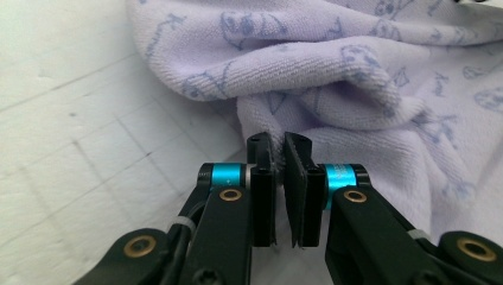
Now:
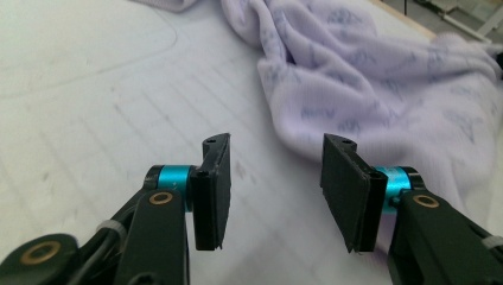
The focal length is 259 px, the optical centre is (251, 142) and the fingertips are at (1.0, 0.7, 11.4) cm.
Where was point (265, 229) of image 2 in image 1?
out of view
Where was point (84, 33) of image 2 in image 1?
[40, 32]
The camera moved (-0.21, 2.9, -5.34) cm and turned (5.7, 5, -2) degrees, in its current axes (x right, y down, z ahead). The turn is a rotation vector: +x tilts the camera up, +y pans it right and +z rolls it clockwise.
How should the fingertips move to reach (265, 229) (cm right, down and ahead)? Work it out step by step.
In image 1: out of view, so can't triangulate
Estimated depth ~ 13.4 cm
Right of the camera = (x - centre x) * depth / focal length = (265 - 251) * 13.4 / 259 = 0.7 cm
Down from the camera = (y - centre y) * depth / focal length = (229 - 142) * 13.4 / 259 = 4.5 cm
Offset = (right, down, depth) - fingertips = (0.7, 4.5, 13.4) - (1.0, 0.7, 11.4) = (-0.3, 3.8, 2.0) cm
Is that point where the fingertips would close? no
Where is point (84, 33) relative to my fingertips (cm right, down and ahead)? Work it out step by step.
In image 1: (40, 32)
Lens distortion: small
With the camera's turn undone = (40, 32) rotated by (-5.7, -5, 2) degrees = (13, 46)
Shift in x = 13 - 84 = -71 px
Pixels from centre = 13 - 251 = -238 px
Depth = (focal length * move right - pixels from centre * move ahead) / shift = (259 * (-0.21) - (-238) * (-5.34)) / (-71) = (-54.39 - 1270.92) / (-71) = -1325.31 / (-71) = 18.7 cm
Right of the camera ~ -12.3 cm
Down from the camera ~ -7.9 cm
Offset = (right, down, depth) - fingertips = (-12.3, -7.9, 18.7) - (1.0, 0.7, 11.4) = (-13.3, -8.6, 7.3) cm
Is that point where the fingertips would close? no
